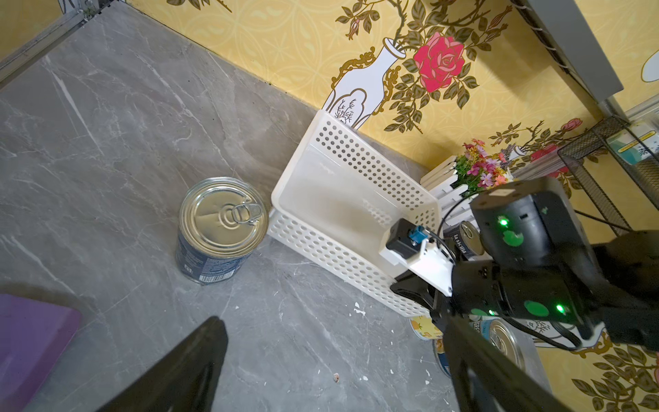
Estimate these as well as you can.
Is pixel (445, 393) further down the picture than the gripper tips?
yes

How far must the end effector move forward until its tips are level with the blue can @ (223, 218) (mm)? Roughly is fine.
~140 mm

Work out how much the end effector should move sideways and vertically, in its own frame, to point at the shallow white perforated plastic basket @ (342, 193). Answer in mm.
right: 24 mm, down: 125 mm

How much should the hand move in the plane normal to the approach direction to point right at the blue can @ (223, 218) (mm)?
left: 110 mm, down: 34 mm

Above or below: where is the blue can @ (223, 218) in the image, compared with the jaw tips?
above

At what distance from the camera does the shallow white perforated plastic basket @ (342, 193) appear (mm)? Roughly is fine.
~497 mm

